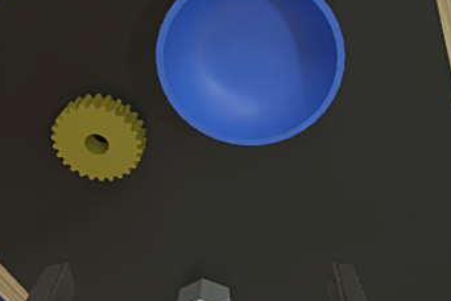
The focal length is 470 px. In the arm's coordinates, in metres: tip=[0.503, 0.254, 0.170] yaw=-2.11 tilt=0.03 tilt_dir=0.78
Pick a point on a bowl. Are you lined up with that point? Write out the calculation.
Bowl: at (249, 56)
Going straight down, the gripper lands at: (226, 88)
Error right in the picture ~ 0.011 m
Error up in the picture ~ 0.016 m
Picture right, in the arm's axes = (cos(yaw), sin(yaw)) = (cos(-2.11), sin(-2.11)) = (-0.513, -0.858)
Picture up, in the arm's axes = (-sin(yaw), cos(yaw)) = (0.858, -0.513)
Move = error right * picture right + error up * picture up = 0.011 * (-0.513, -0.858) + 0.016 * (0.858, -0.513) = (0.008, -0.018) m
New position = tip + move = (0.503, 0.254) + (0.008, -0.018) = (0.511, 0.236) m
Length of the move = sqrt(0.008**2 + (-0.018)**2) = 0.01970 m
Lined up (within 0.02 m)? 0.01970 < 0.02, so yes
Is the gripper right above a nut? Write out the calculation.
Nut: at (203, 299)
Going straight down, the gripper lands at: (226, 88)
Error right in the picture ~ -0.016 m
Error up in the picture ~ -0.138 m
Picture right, in the arm's axes = (cos(yaw), sin(yaw)) = (cos(-2.11), sin(-2.11)) = (-0.513, -0.858)
Picture up, in the arm's axes = (-sin(yaw), cos(yaw)) = (0.858, -0.513)
Move = error right * picture right + error up * picture up = -0.016 * (-0.513, -0.858) + (-0.138) * (0.858, -0.513) = (-0.110, 0.085) m
New position = tip + move = (0.503, 0.254) + (-0.110, 0.085) = (0.393, 0.339) m
Length of the move = sqrt((-0.110)**2 + 0.085**2) = 0.139 m
Lined up (within 0.02 m)? 0.139 >= 0.02, so no
